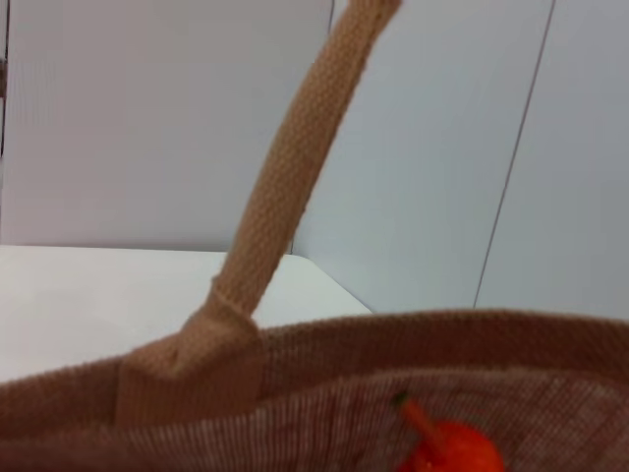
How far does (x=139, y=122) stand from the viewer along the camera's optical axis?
753 mm

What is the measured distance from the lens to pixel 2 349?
49.7 cm

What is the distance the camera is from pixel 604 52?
42.8 cm

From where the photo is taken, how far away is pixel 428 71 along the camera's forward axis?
2.073 feet

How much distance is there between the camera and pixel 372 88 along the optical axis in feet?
2.41

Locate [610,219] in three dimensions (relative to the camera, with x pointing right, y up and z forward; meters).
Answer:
(0.202, 0.012, 0.419)

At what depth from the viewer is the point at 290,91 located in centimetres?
83.2

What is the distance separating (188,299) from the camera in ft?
2.19

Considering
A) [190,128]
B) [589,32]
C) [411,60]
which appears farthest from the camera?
[190,128]

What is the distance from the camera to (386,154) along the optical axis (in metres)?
0.70

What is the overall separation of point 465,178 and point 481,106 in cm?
6.8

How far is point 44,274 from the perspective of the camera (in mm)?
668

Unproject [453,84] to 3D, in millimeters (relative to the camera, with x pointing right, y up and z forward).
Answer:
(131, 152, 594)

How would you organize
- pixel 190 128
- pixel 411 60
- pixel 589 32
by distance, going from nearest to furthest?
pixel 589 32 → pixel 411 60 → pixel 190 128

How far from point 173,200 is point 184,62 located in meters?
0.18

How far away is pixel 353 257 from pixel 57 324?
35.9 cm

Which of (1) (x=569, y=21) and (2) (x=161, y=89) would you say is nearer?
(1) (x=569, y=21)

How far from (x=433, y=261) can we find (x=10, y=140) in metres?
0.50

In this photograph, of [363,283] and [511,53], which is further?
[363,283]

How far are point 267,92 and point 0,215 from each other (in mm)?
369

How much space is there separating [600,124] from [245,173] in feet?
1.69

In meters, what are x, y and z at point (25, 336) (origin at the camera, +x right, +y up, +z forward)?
(-0.260, -0.087, 0.527)

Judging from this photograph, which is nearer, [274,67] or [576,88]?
[576,88]
